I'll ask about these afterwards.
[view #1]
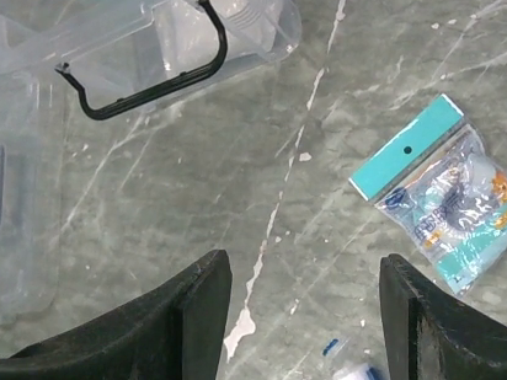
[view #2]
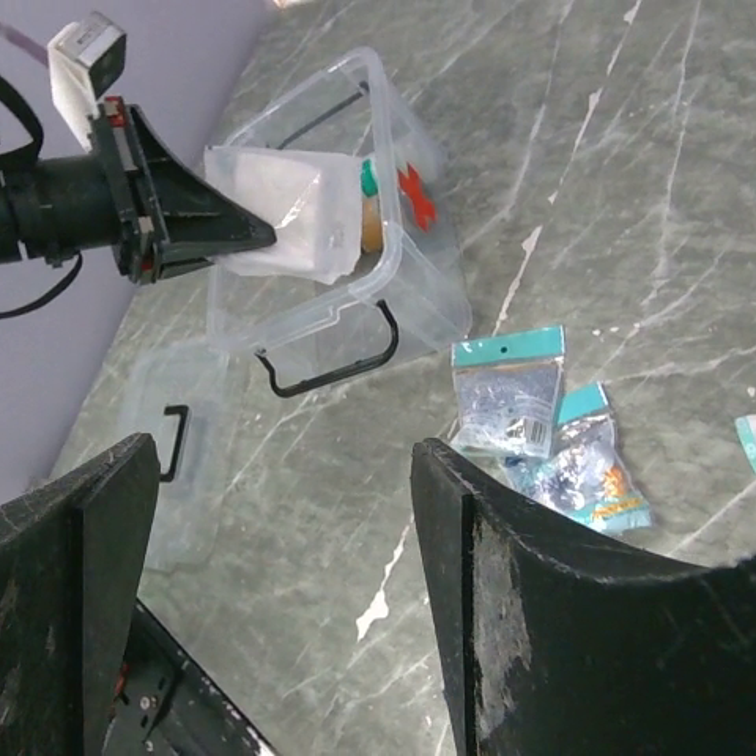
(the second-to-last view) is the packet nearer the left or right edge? right
